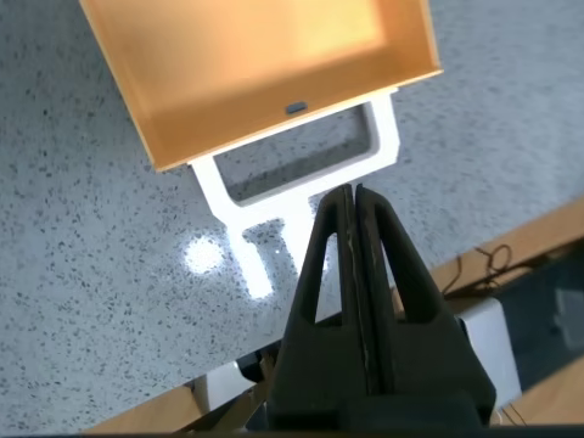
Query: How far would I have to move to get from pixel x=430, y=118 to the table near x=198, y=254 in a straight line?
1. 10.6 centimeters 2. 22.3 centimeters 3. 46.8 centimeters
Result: 2. 22.3 centimeters
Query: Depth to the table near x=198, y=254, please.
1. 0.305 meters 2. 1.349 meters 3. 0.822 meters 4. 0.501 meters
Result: 1. 0.305 meters
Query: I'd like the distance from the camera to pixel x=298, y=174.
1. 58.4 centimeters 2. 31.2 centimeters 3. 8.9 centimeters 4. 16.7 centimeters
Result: 2. 31.2 centimeters
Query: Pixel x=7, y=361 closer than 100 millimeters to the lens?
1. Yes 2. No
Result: 2. No
